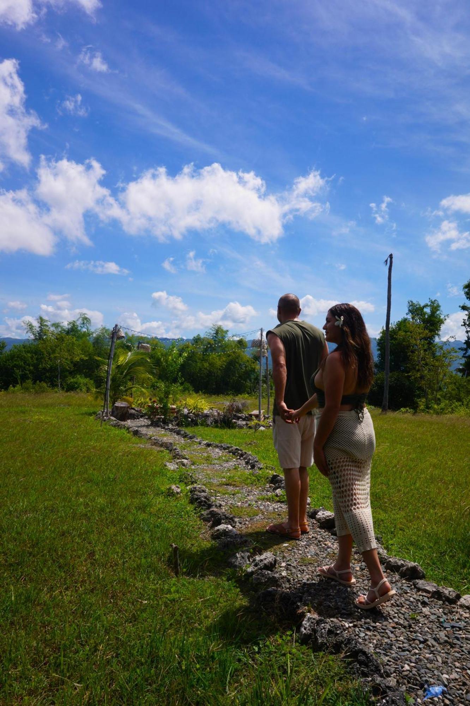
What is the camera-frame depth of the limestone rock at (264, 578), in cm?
300.8
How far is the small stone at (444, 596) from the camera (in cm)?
279.3
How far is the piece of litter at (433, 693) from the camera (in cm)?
193.8
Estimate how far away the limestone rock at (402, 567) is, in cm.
317.0
